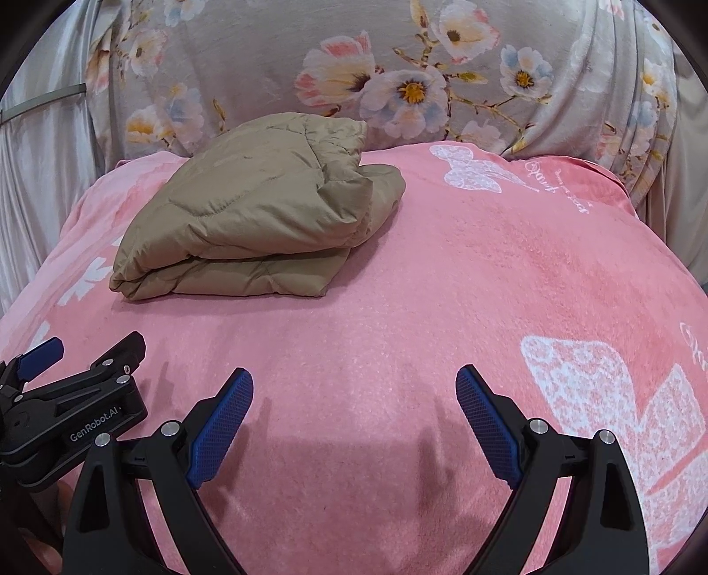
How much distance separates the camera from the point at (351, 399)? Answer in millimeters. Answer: about 147 mm
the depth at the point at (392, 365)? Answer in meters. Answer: about 0.164 m
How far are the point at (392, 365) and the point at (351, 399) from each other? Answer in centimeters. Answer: about 3.4 cm
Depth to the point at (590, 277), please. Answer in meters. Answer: about 0.225 m
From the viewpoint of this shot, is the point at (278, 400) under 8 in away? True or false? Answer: true
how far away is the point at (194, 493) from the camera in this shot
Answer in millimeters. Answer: about 45 mm
